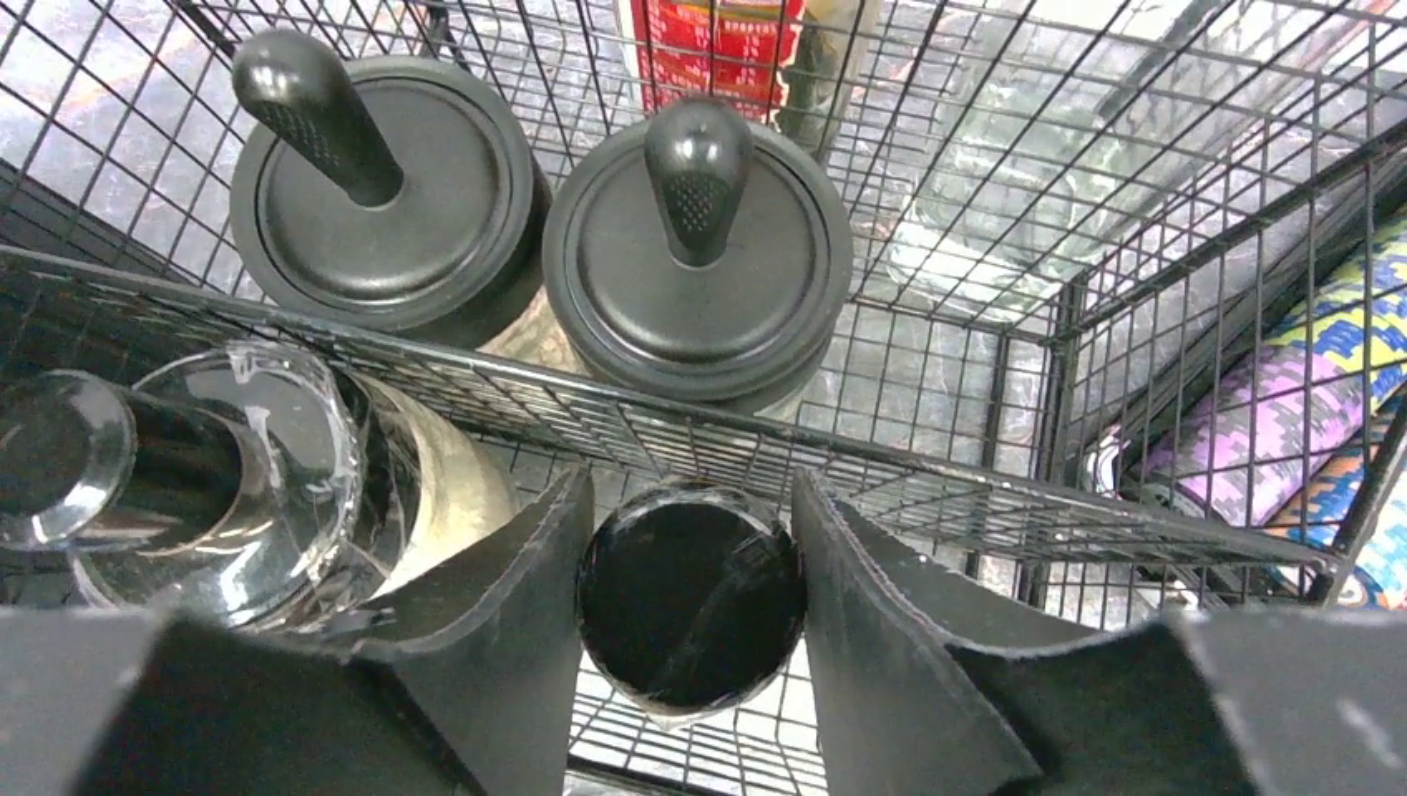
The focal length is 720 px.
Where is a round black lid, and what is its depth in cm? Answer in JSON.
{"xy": [696, 239], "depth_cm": 12.6}
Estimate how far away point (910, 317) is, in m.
0.28
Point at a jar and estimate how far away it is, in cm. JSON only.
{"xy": [251, 490], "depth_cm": 12.1}
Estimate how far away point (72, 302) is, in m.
0.19
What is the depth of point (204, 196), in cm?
30.5
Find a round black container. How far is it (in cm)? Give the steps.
Pixel: (691, 587)
Endpoints: (577, 615), (802, 579)
Size in the image = √((802 - 577)² + (615 - 579)²) = 228 px
True size ≈ 4.0 cm
Depth = focal length × true size / size in the image = 720 × 4.0 / 228 = 12.6 cm
